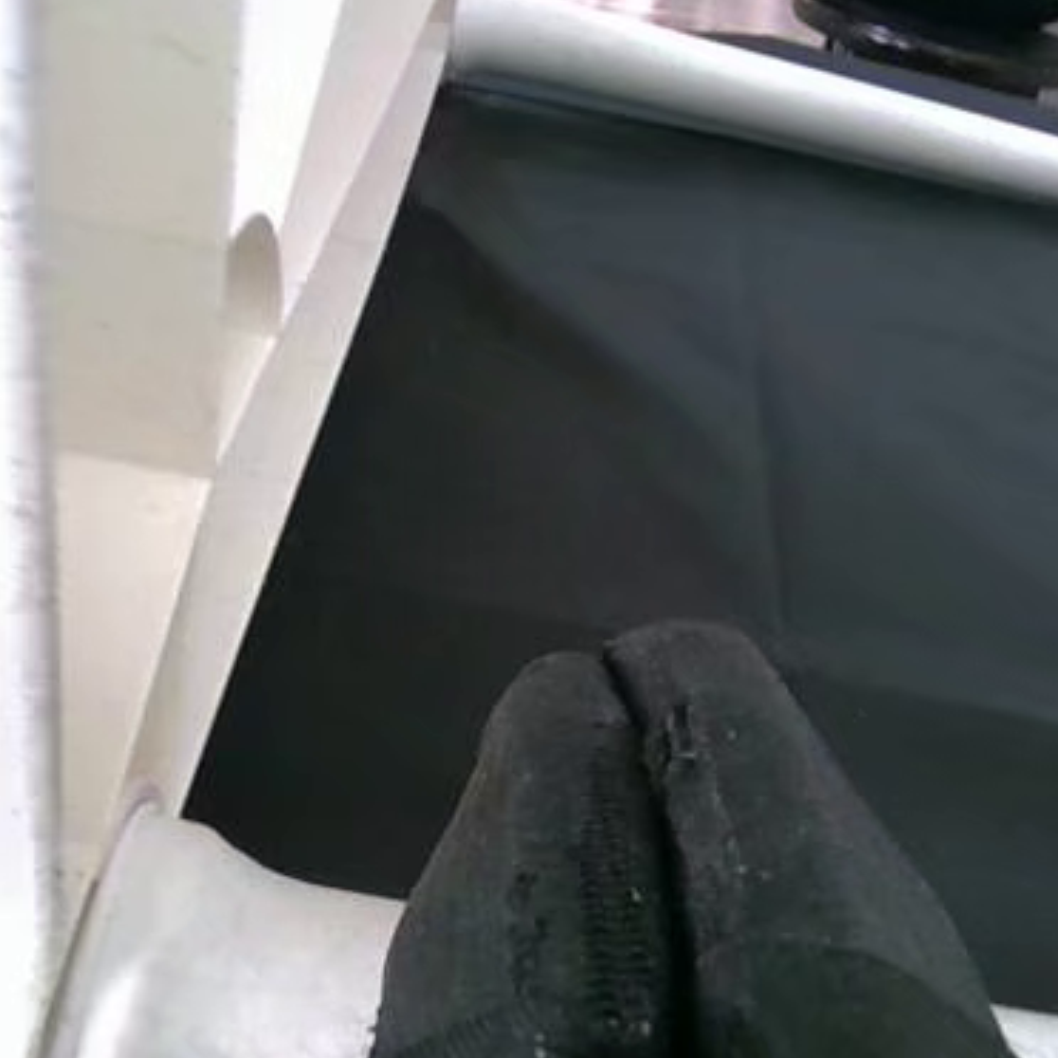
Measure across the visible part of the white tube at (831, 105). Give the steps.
Real size: about 3.6 cm
Edges: (819, 154), (839, 77)
Size in pixels = sqrt((839 - 819)^2 + (154 - 77)^2) = 80 px
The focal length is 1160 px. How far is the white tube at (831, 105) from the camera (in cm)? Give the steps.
Distance = focal length * real size / size in pixels = 1160 * 3.6 / 80 = 52.2 cm
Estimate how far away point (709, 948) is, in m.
0.06
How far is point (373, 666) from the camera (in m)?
0.23
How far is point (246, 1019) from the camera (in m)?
0.09
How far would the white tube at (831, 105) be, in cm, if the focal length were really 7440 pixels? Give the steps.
Distance = focal length * real size / size in pixels = 7440 * 3.6 / 80 = 334.8 cm
